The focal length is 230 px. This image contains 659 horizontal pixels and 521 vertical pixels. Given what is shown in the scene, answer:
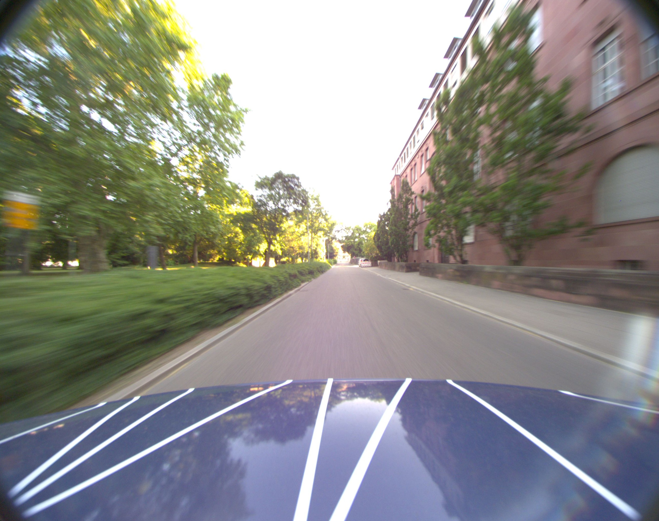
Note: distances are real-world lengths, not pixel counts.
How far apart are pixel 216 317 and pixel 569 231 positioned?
11781mm

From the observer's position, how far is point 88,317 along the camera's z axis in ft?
10.2

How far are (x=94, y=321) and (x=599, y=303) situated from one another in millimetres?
10402

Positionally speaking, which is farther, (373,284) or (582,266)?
(373,284)

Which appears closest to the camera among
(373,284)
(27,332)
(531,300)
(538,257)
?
(27,332)

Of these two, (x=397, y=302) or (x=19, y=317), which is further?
(x=397, y=302)

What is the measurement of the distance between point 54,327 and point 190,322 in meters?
2.06

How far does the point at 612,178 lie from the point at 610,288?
5.56 metres

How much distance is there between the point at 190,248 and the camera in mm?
44828

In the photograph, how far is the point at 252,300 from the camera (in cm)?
740

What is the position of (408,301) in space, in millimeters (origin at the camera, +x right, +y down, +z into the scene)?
(3277, 1588, 9704)

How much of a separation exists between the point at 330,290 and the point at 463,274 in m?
7.35

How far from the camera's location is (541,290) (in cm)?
761

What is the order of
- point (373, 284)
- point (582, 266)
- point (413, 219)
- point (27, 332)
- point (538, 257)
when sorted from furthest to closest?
point (413, 219) → point (373, 284) → point (538, 257) → point (582, 266) → point (27, 332)

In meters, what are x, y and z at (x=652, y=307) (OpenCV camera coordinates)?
(6.78, 0.93, 4.87)

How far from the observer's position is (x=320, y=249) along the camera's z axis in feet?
224

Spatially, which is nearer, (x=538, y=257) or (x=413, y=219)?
(x=538, y=257)

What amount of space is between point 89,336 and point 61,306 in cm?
161

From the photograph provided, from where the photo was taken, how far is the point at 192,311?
483 cm

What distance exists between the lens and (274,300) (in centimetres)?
988

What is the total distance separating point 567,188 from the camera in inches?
341

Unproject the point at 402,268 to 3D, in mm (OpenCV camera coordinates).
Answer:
(7829, 573, 25203)

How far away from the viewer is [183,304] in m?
4.77
